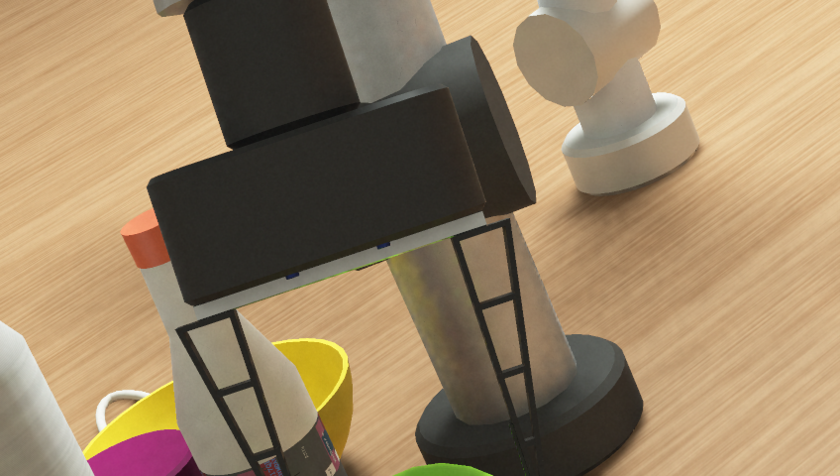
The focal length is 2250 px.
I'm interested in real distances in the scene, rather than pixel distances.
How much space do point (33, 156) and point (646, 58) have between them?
760 millimetres

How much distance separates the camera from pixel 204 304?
2.667 ft

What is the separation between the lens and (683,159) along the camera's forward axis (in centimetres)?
147.4

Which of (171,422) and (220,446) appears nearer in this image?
(220,446)

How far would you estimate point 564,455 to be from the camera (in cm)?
112.4

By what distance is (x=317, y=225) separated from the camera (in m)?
0.791

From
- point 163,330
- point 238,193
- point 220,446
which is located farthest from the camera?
point 163,330

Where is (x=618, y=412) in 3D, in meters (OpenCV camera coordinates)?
(0.100, 0.088, 1.140)

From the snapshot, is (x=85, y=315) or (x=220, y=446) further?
(x=85, y=315)

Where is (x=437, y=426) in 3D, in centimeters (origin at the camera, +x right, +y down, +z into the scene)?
(0.9, 9.8, 117.0)

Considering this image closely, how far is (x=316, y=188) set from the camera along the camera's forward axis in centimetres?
79.1

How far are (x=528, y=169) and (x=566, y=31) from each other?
306 millimetres

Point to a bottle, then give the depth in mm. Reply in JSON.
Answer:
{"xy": [226, 370], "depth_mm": 1000}

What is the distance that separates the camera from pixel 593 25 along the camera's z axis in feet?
4.720

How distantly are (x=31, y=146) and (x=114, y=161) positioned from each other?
221 mm

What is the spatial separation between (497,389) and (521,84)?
68.4cm

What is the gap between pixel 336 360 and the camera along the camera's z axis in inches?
49.42

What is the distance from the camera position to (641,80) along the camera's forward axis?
1.477m
